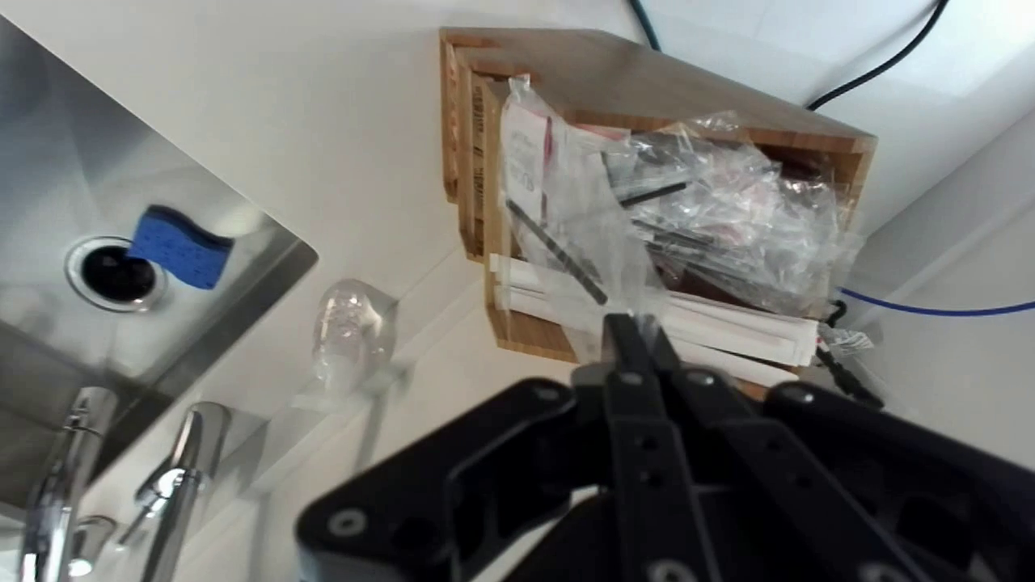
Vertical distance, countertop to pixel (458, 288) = 3.2in
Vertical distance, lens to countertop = 25.7in
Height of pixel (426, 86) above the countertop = 0.0in
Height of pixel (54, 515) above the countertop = 12.4in
